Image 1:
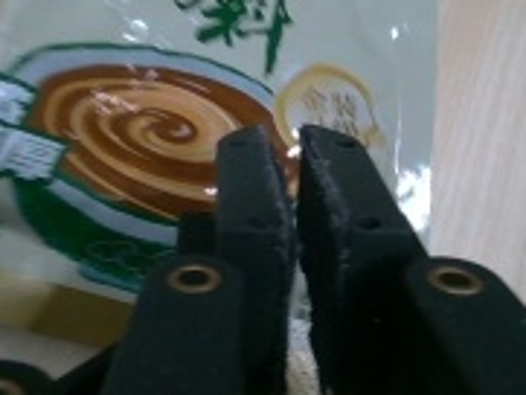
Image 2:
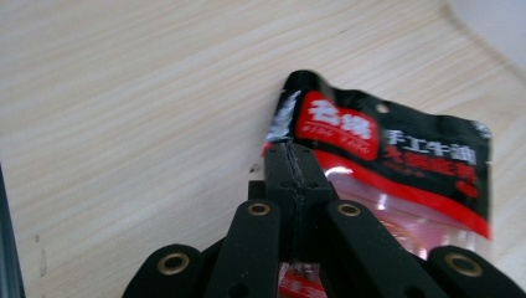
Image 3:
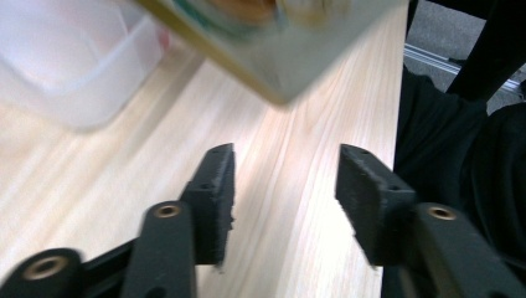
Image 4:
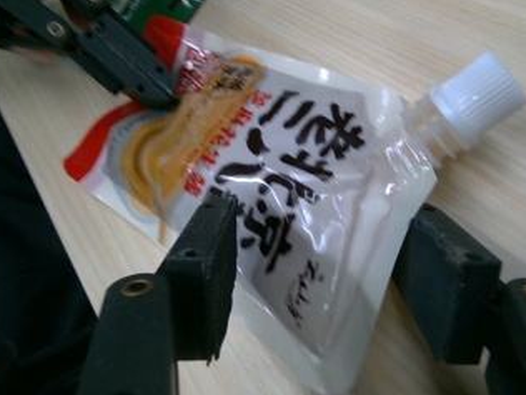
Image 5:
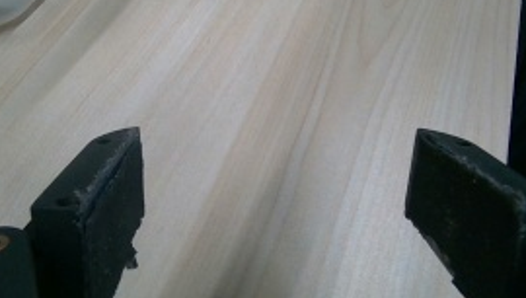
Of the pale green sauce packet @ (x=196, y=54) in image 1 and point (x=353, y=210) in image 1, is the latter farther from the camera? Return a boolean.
false
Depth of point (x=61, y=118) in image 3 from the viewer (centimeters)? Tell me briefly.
Approximately 16.6 centimeters.
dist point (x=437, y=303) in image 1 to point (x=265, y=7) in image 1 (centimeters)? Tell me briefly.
Approximately 11.0 centimeters.
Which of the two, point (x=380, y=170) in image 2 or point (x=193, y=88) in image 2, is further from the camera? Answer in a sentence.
The more distant is point (x=193, y=88) in image 2.
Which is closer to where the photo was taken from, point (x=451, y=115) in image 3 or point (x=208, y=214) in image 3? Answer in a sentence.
Point (x=208, y=214) in image 3 is nearer.
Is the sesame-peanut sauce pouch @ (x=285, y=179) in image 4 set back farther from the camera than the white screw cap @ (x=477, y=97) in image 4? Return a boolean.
true
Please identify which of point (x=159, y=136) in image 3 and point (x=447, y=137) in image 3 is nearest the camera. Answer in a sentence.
That would be point (x=159, y=136) in image 3.
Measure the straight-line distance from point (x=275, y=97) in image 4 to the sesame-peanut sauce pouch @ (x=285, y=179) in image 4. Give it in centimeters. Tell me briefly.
Around 3.6 centimeters, point to point.
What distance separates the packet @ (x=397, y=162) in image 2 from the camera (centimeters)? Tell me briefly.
Looks like 13.1 centimeters.
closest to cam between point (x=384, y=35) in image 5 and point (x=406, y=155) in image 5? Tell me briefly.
Closer: point (x=406, y=155) in image 5
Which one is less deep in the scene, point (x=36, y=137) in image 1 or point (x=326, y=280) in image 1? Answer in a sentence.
The closer one is point (x=326, y=280) in image 1.
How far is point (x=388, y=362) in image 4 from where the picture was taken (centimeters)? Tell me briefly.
Estimated at 10.0 centimeters.
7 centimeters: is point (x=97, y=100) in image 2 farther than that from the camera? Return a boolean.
true
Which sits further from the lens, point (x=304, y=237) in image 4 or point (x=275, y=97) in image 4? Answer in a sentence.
Point (x=275, y=97) in image 4, it's more distant.
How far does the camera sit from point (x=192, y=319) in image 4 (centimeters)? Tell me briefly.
About 7.0 centimeters.
